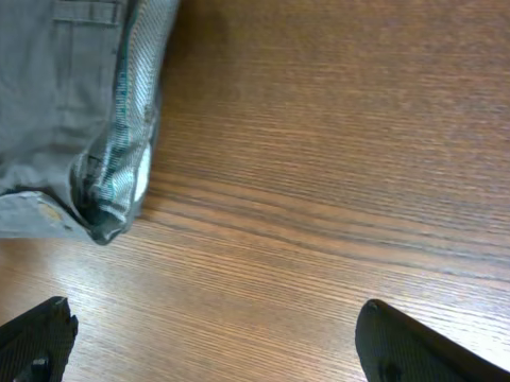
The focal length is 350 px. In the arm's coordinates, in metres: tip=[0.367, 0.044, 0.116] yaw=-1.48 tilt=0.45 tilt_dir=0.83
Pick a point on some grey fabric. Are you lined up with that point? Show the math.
Grey fabric: at (18, 79)
Going straight down, the gripper lands at: (278, 227)
Offset right in the image ≈ -0.161 m
Offset up in the image ≈ 0.092 m
Image right, in the arm's axes = (cos(yaw), sin(yaw)) = (cos(-1.48), sin(-1.48)) = (0.091, -0.996)
Image up, in the arm's axes = (-sin(yaw), cos(yaw)) = (0.996, 0.091)
Move = offset right * image right + offset up * image up = -0.161 * (0.091, -0.996) + 0.092 * (0.996, 0.091) = (0.077, 0.169) m
Goal = tip + move = (0.367, 0.044) + (0.077, 0.169) = (0.444, 0.213) m
Distance to move = sqrt(0.077^2 + 0.169^2) = 0.186 m
Lined up (within 0.02 m)? 0.186 >= 0.02, so no
